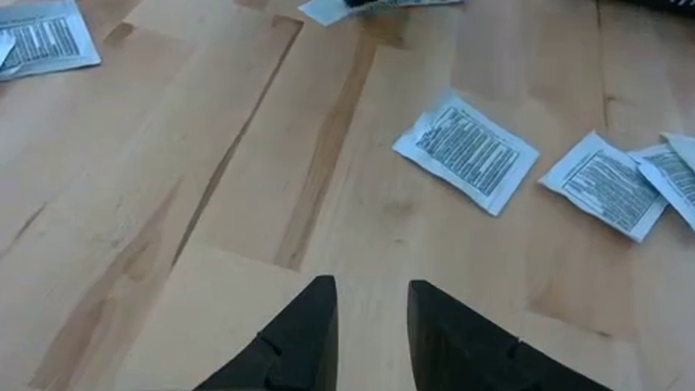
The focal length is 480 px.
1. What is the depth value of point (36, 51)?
Estimated at 21.9cm.
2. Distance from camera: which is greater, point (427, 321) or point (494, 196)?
Point (494, 196), by depth.
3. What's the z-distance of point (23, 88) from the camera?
The depth is 20.8cm.
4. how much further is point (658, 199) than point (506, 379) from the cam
It's 16.7cm farther away.
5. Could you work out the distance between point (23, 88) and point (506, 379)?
Just about 22.9cm.
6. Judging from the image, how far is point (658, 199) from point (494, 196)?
8.2cm
